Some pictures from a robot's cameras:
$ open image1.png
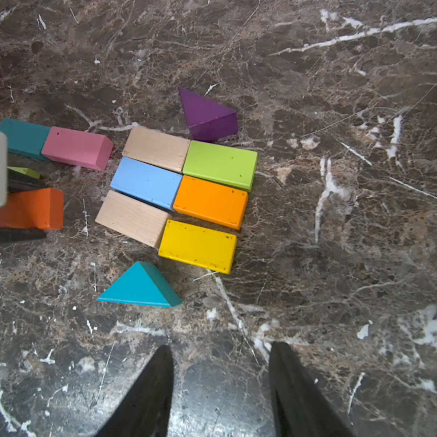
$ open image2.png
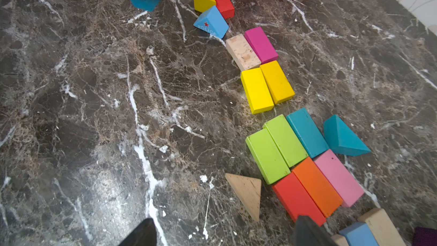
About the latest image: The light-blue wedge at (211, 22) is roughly 5 cm across.
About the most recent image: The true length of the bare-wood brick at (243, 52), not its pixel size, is 6 cm.
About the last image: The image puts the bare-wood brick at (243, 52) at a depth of 28 cm.
